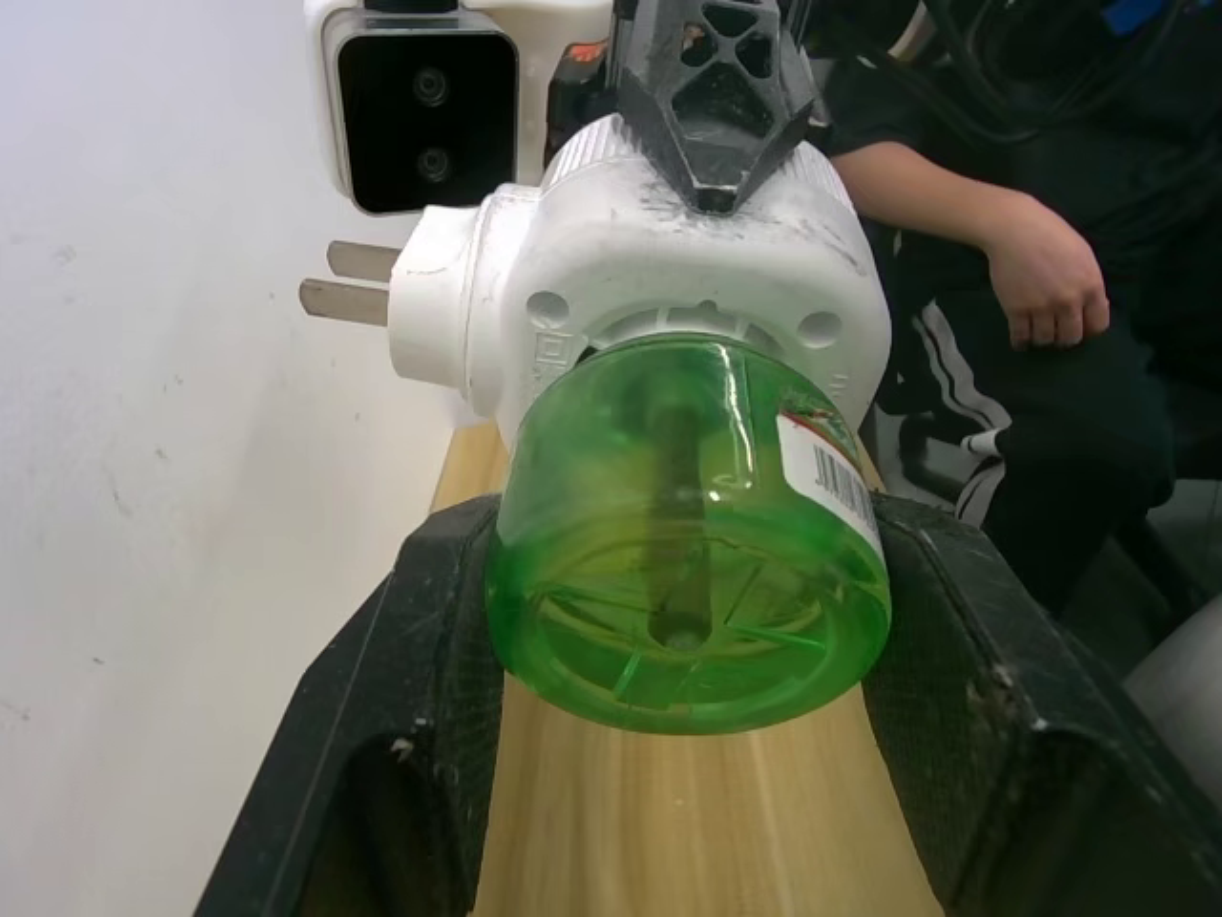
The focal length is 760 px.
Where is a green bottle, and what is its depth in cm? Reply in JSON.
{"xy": [690, 574], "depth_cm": 7.4}
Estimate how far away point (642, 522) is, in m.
0.071
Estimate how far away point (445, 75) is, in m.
0.153
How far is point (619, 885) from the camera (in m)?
0.288
